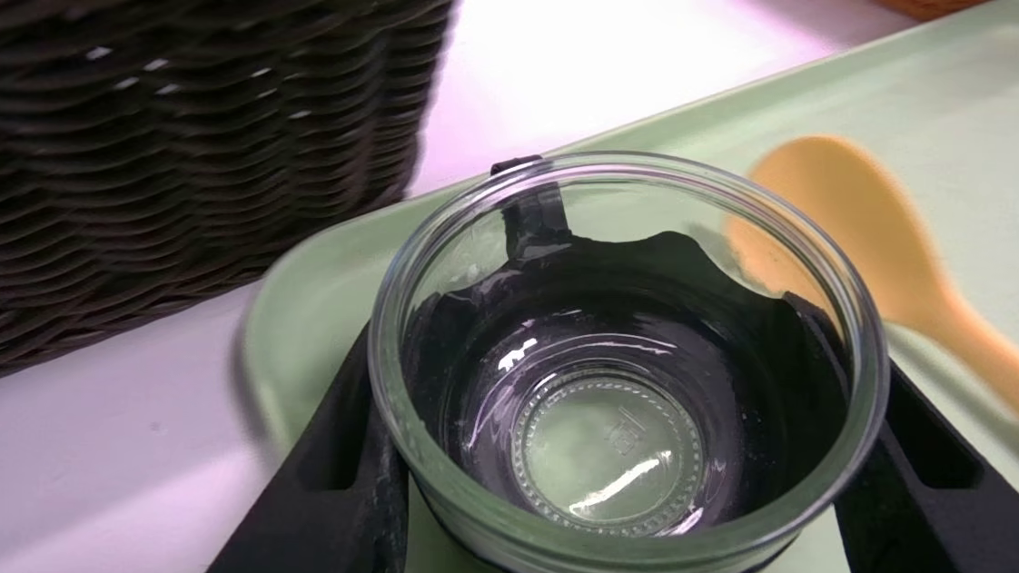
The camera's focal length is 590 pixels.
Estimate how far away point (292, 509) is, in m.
0.07
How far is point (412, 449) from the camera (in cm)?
8.0
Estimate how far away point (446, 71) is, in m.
0.24
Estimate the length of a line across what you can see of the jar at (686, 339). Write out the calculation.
True size: about 7.8 cm
Edge pixels: (418, 486), (842, 254)
Size in the image = sqrt((842 - 418)^2 + (486 - 254)^2) = 483 px
